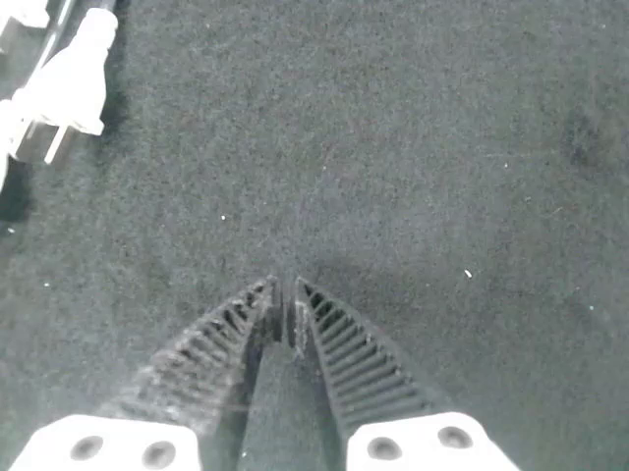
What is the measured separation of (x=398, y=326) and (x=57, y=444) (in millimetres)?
93

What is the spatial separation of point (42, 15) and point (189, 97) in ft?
0.173

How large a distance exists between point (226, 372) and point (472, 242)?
0.281 feet

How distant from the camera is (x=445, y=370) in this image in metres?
0.133

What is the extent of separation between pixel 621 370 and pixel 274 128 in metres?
0.128

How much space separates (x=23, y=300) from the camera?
134 mm

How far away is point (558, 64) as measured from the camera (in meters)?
0.142

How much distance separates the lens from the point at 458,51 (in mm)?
141

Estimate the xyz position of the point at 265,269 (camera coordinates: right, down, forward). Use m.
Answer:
(-0.013, 0.012, 0.136)

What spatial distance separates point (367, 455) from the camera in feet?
0.233

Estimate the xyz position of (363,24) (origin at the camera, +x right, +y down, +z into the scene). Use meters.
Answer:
(0.017, -0.065, 0.142)

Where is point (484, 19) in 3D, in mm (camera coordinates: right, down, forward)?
(56, -67, 142)

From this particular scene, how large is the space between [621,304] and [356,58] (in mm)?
111

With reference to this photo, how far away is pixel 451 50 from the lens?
0.141 metres

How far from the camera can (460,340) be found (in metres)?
0.134

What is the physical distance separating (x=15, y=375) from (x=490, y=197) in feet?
0.498

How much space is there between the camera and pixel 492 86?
14.0 cm

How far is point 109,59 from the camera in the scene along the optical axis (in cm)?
14.1
